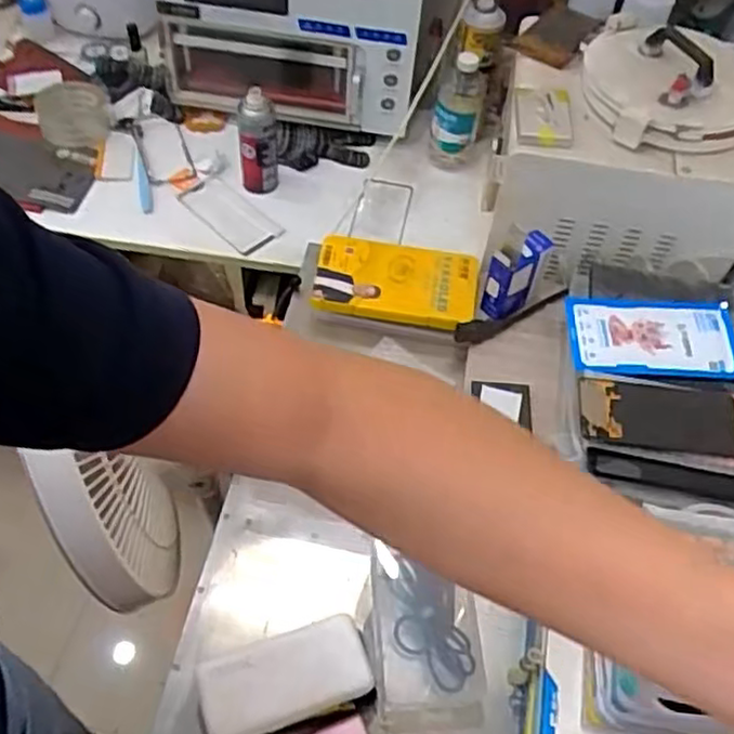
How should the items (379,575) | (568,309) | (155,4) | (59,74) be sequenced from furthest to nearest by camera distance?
(59,74), (155,4), (568,309), (379,575)

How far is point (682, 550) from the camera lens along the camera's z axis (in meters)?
0.299

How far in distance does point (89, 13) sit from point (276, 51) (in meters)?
0.351

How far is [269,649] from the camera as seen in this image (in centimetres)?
63.6

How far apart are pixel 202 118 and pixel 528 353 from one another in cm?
61.9

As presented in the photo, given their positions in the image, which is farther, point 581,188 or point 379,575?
point 581,188

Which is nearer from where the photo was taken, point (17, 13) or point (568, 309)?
point (568, 309)

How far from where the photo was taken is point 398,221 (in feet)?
3.681

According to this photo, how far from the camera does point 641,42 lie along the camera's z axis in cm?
90.8

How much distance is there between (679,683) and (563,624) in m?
0.049

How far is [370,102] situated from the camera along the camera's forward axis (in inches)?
43.10

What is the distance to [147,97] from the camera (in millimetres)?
1137

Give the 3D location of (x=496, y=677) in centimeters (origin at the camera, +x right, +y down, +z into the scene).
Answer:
(12.1, 29.0, 70.5)

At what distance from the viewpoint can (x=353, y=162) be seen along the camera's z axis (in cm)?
112.7

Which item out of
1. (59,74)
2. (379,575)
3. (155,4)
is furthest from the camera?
(59,74)

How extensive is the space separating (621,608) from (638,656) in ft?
0.072

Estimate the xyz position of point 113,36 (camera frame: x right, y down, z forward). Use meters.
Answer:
(-0.396, -0.516, 1.176)

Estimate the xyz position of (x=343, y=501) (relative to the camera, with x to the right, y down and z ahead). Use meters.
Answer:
(-0.011, 0.064, 0.361)

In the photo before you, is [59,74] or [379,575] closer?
[379,575]

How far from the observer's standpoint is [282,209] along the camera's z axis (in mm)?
1060

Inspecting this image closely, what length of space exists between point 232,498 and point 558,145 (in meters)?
0.517

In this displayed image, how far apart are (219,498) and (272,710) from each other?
0.307 meters

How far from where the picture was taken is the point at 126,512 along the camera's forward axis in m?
0.654
